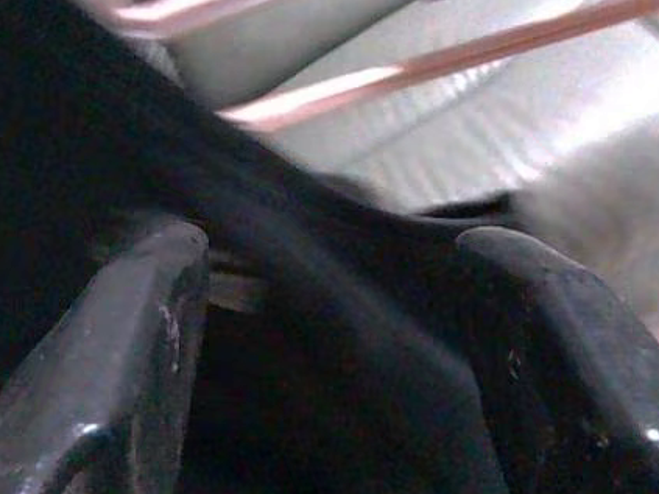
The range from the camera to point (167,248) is 8.2cm.
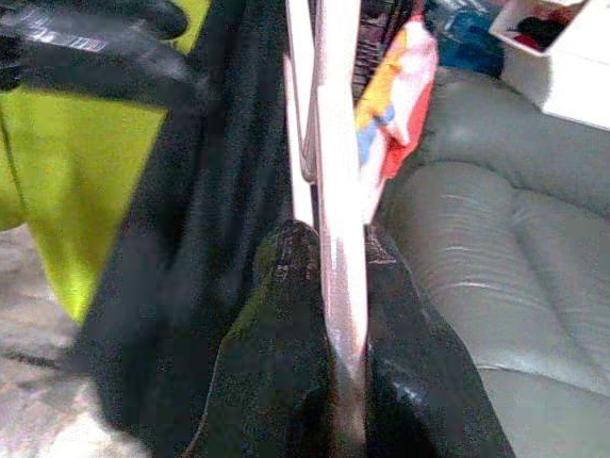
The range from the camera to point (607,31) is 84.2cm.
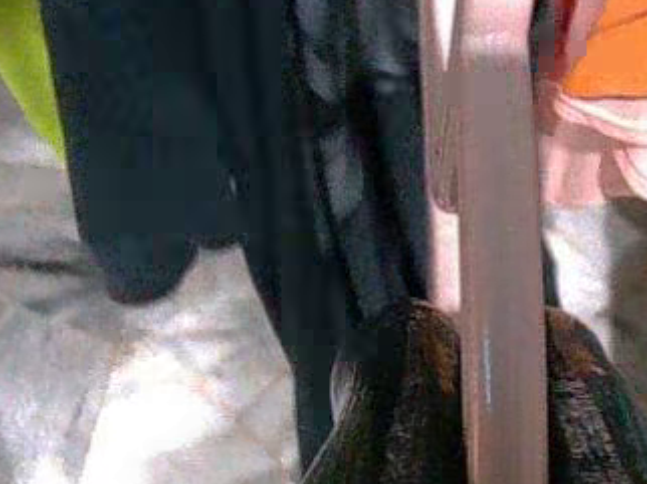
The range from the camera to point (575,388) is 6.8cm.
